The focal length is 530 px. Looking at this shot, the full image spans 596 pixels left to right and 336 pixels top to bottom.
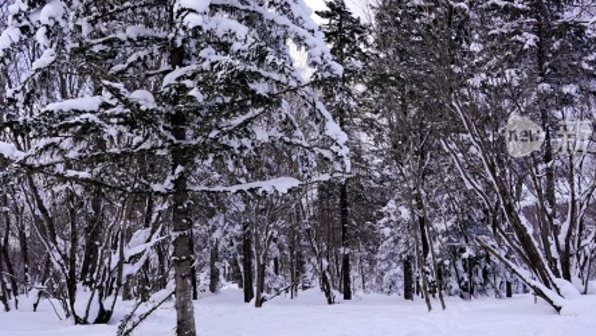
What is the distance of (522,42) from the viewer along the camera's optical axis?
52.5 feet

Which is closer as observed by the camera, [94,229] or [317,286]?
[94,229]

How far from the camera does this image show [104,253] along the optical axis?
10117 mm

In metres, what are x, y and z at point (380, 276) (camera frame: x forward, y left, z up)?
(33.48, -5.05, -6.64)

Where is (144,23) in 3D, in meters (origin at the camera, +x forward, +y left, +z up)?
(7.59, 2.29, 2.15)

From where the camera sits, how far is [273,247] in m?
31.3

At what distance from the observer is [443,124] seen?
12.4 m

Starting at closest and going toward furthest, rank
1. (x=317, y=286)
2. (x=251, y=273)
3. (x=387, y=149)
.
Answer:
(x=387, y=149), (x=251, y=273), (x=317, y=286)

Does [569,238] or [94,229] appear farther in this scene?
[569,238]

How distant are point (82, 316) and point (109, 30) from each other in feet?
18.5

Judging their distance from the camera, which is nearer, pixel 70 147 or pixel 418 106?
pixel 70 147

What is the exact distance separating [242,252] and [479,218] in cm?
1341

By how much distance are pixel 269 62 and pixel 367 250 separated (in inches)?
1100

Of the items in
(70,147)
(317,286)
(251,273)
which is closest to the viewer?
(70,147)

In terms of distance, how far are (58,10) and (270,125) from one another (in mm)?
3197

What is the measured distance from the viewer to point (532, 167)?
13111 millimetres

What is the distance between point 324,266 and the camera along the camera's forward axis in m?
20.6

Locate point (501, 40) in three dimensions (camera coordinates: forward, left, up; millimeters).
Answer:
(14402, -5471, 3447)

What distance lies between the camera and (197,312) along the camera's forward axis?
1628 centimetres

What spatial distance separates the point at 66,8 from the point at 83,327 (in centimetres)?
543

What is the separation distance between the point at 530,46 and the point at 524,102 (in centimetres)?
458

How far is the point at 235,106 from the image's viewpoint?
6.36 meters

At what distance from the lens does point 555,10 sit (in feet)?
54.6
